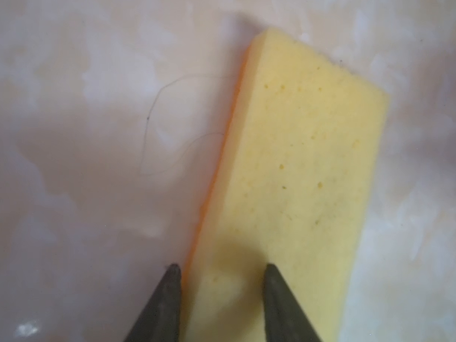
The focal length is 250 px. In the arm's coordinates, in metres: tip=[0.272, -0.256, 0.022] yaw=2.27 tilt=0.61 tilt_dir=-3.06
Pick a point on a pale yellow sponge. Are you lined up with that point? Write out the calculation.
Pale yellow sponge: pixel (285, 205)
Going straight down, the gripper lands at: (219, 280)
Error right in the picture ≈ 0.025 m
Error up in the picture ≈ 0.025 m
Picture right, in the arm's axes = (cos(yaw), sin(yaw)) = (cos(2.27), sin(2.27)) = (-0.644, 0.765)
Picture up, in the arm's axes = (-sin(yaw), cos(yaw)) = (-0.765, -0.644)
Move = error right × picture right + error up × picture up = 0.025 × (-0.644, 0.765) + 0.025 × (-0.765, -0.644) = (-0.035, 0.003) m
Goal = tip + move = (0.272, -0.256) + (-0.035, 0.003) = (0.237, -0.253) m
Length of the move = √((-0.035)² + 0.003²) = 0.035 m
Lined up (within 0.02 m)? 0.035 ≥ 0.02, so no
